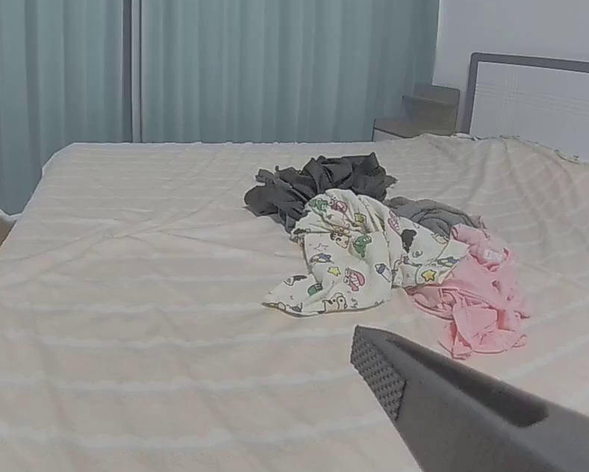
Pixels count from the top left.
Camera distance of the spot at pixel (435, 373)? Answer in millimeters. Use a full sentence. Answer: From where the picture was taken, the spot at pixel (435, 373) is about 86 mm away.
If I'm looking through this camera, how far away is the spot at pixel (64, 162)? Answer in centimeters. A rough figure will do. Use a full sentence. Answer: From where the picture was taken, the spot at pixel (64, 162) is about 109 cm away.
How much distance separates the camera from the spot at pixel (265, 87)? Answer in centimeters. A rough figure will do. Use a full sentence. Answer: The spot at pixel (265, 87) has a depth from the camera of 176 cm.
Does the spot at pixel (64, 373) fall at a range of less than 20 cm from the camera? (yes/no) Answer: no
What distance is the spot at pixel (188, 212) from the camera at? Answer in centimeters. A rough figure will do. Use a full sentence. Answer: Seen from the camera, the spot at pixel (188, 212) lies at a depth of 88 cm.
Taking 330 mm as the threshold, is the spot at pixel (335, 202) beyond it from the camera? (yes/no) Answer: yes
